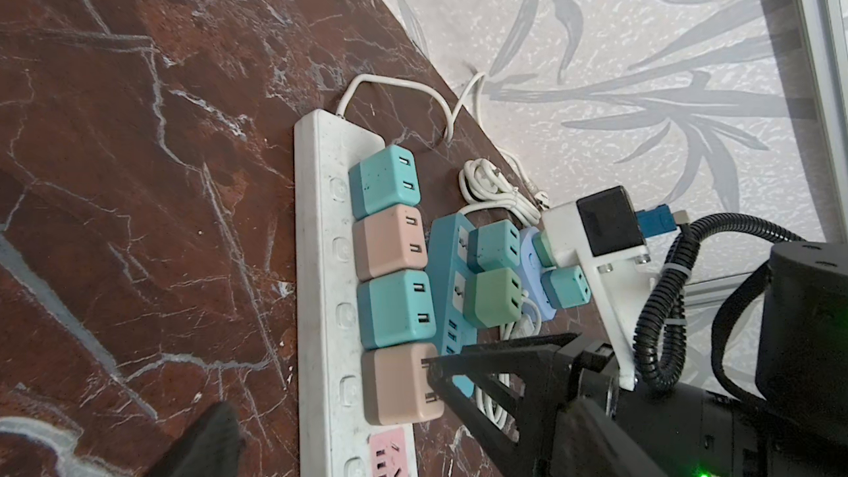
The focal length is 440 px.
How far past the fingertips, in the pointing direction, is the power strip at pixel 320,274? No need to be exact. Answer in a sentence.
Counting only the direction the gripper points, the power strip at pixel 320,274 is ahead of the jaw tips by 7 inches.

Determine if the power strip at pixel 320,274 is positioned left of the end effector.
Yes.

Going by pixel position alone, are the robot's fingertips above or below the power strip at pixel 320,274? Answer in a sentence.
In the photo, the robot's fingertips are below the power strip at pixel 320,274.

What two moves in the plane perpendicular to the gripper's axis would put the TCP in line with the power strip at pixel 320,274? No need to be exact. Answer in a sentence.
Move the gripper 2 inches to the left and 4 inches down.

